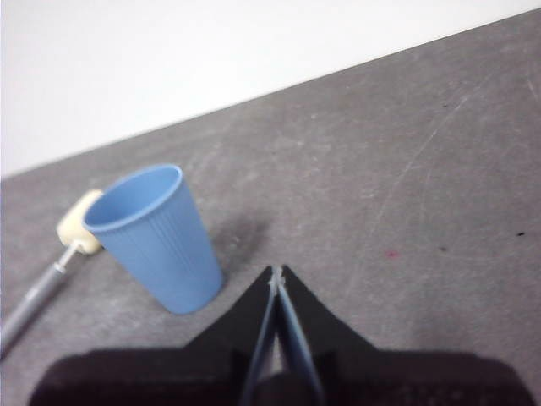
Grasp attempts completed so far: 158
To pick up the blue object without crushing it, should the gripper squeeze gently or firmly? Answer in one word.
Gently
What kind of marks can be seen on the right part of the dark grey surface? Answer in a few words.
faint scratches and small spots
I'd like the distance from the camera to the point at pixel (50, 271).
approx. 17 in
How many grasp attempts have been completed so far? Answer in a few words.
158 grasp attempts
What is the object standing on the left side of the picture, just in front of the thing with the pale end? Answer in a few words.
a blue cup
